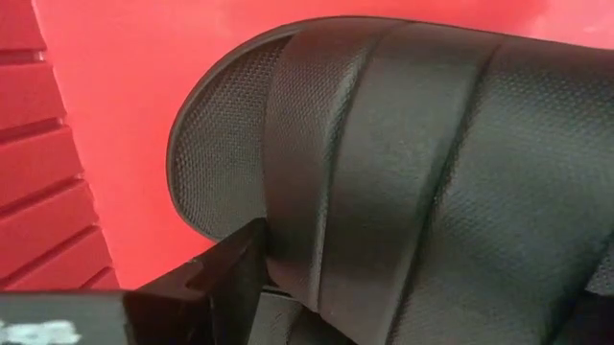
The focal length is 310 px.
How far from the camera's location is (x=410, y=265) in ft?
0.260

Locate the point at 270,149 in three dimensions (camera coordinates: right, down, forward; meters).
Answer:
(-0.012, -0.007, 0.096)

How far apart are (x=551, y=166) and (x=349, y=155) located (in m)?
0.043

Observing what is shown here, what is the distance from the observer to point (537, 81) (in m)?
0.065

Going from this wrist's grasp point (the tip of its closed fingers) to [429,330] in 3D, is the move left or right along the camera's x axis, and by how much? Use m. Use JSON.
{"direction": "right", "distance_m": 0.021}

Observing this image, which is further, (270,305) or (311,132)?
(270,305)

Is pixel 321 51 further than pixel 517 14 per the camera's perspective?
No

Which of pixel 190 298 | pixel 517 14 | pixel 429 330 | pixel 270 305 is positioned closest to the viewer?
pixel 190 298

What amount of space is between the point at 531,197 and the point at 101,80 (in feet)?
0.580

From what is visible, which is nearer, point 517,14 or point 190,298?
point 190,298

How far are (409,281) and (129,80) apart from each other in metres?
0.148

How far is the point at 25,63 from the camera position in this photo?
0.458ft

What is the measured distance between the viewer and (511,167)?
65mm

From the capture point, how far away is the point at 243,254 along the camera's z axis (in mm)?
75

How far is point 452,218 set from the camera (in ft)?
0.233

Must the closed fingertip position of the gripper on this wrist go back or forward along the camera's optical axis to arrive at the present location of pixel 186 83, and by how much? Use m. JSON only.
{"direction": "forward", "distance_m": 0.033}

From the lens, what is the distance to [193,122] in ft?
0.368

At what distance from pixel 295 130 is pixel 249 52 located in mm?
32

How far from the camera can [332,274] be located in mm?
94

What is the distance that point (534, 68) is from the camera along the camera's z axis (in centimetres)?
6.6

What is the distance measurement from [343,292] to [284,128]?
5.2cm

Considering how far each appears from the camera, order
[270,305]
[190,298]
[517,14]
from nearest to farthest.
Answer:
[190,298], [517,14], [270,305]

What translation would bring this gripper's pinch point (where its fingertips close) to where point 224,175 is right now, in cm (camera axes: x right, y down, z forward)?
(-4.2, -1.8, 0.8)

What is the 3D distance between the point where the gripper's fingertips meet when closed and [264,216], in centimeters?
2.9

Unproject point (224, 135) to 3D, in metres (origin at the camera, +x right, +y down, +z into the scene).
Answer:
(-0.030, -0.014, 0.111)

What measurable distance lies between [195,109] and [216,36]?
41 millimetres

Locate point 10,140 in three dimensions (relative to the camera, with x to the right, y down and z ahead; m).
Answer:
(-0.134, -0.015, 0.138)
